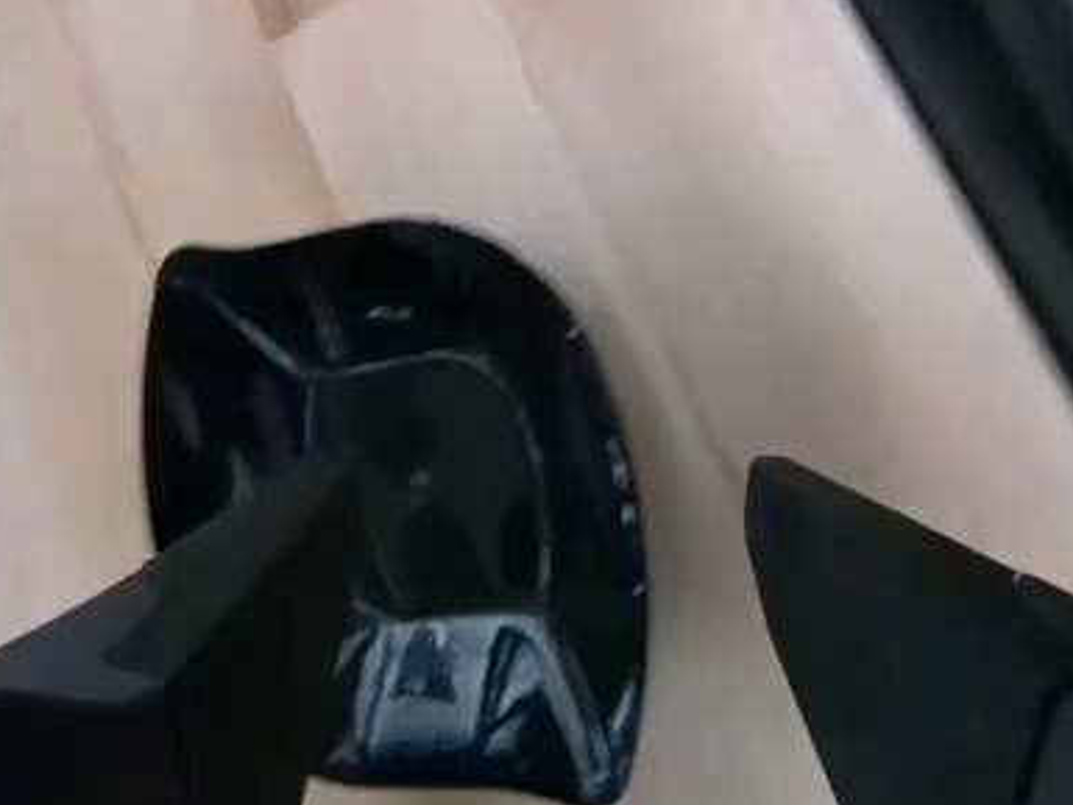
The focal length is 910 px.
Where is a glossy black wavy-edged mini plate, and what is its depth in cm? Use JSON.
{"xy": [369, 338], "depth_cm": 15.7}
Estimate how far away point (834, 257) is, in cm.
14.6
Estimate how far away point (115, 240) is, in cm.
19.3
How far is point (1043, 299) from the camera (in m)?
0.136
